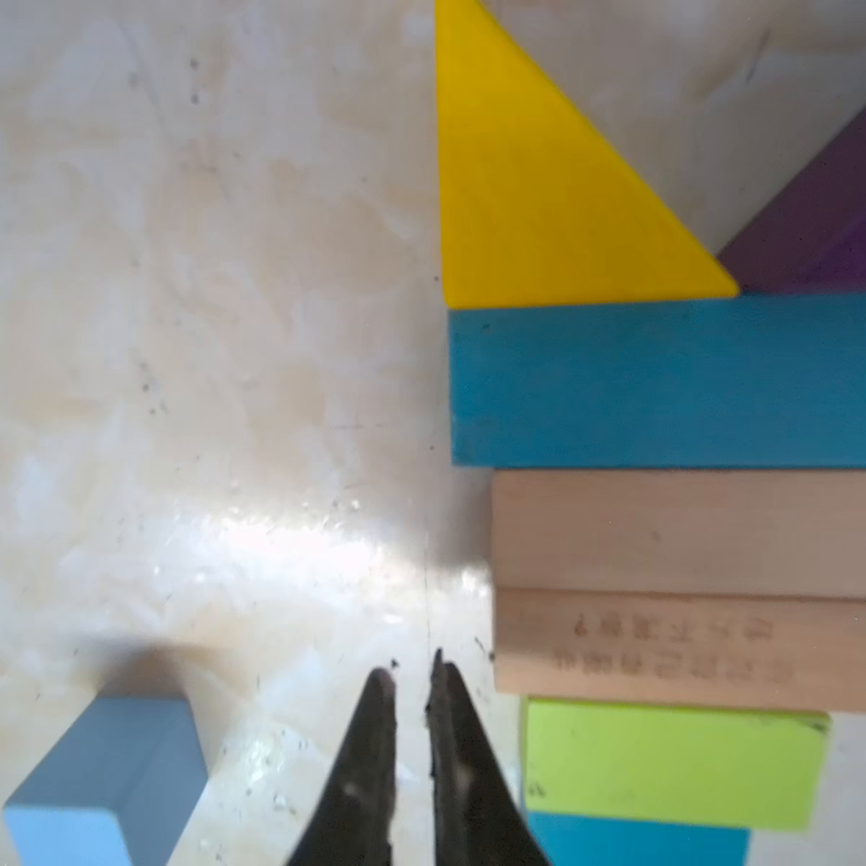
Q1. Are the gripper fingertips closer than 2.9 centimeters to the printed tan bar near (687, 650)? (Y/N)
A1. N.

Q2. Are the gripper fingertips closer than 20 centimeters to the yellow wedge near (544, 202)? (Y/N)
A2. Y.

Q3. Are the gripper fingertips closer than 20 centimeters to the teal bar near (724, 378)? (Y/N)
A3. Y.

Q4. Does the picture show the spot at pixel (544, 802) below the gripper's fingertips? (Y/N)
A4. Y.

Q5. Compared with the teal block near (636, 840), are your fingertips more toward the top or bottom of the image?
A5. Top.

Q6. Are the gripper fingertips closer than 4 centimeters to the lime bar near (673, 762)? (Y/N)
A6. N.

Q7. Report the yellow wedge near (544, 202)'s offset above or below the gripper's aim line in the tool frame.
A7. Up 8.3 centimeters.

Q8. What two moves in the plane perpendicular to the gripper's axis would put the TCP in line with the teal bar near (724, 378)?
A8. Right 5.3 centimeters, then up 5.7 centimeters.

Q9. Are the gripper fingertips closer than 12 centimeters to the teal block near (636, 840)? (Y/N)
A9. Y.

